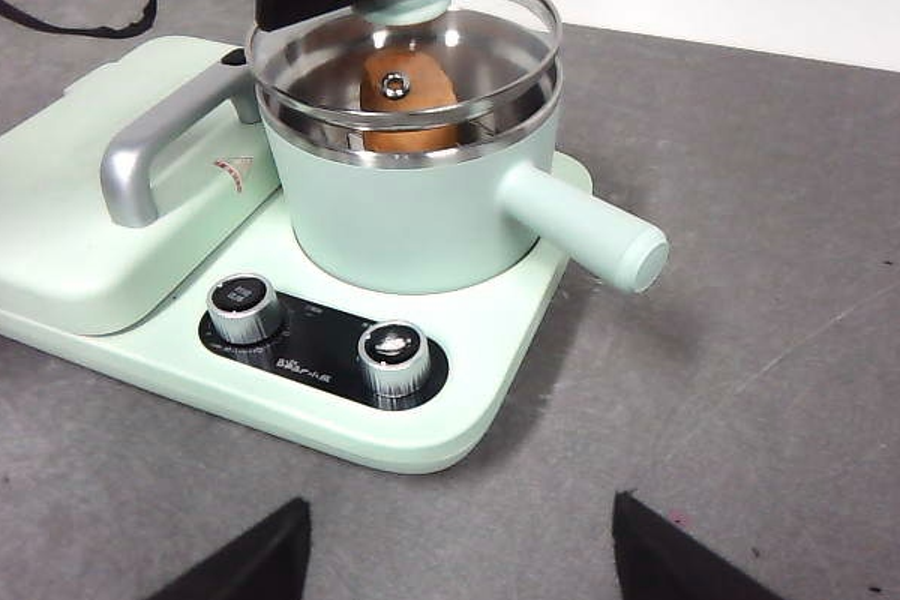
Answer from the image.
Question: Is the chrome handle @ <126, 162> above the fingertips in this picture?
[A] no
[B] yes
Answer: [B] yes

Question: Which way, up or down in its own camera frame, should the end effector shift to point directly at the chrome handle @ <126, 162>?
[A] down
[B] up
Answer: [B] up

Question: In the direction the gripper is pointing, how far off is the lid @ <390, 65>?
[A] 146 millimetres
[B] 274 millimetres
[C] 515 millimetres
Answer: [B] 274 millimetres

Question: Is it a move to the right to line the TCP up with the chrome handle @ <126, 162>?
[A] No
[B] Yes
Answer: [A] No

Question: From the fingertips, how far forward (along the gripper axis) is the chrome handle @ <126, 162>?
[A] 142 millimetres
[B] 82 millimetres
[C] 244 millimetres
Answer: [C] 244 millimetres

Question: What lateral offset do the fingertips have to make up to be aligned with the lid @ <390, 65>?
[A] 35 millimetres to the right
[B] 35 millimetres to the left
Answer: [B] 35 millimetres to the left

